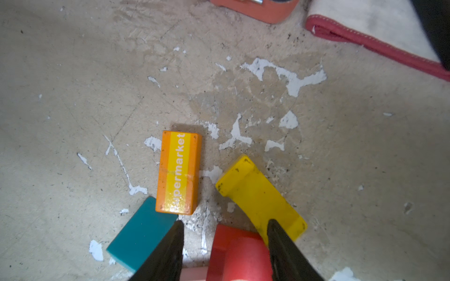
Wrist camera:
Aiming the tool tip at the yellow block at (242, 184) without moving forward requires 1.5 cm right and 0.9 cm up.
Measured along the approach axis, the fingertips are short of the yellow block at (242, 184) by 2.7 cm.
In this image, the teal block at (147, 226) sits on the gripper's left.
To be level with the teal block at (147, 226), the gripper must still advance 2.0 cm.
